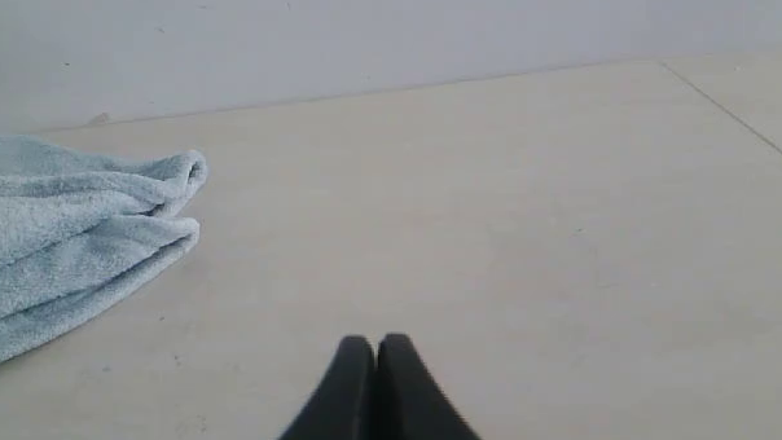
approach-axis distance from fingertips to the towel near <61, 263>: 30.7 cm
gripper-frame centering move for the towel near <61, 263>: left 21.7 cm and down 11.7 cm
